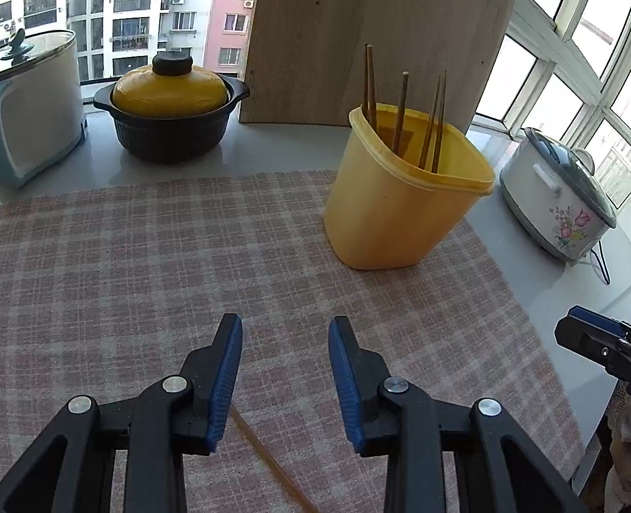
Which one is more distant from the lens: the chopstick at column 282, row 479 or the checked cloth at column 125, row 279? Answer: the checked cloth
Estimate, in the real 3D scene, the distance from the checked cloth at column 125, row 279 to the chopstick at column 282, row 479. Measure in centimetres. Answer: 21.6 centimetres
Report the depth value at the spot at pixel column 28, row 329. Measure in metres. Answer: 0.186 metres
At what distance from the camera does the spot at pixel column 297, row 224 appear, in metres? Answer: 0.354 metres
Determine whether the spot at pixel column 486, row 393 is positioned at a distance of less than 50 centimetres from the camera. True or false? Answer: true
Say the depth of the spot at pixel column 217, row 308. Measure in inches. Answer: 10.5 inches
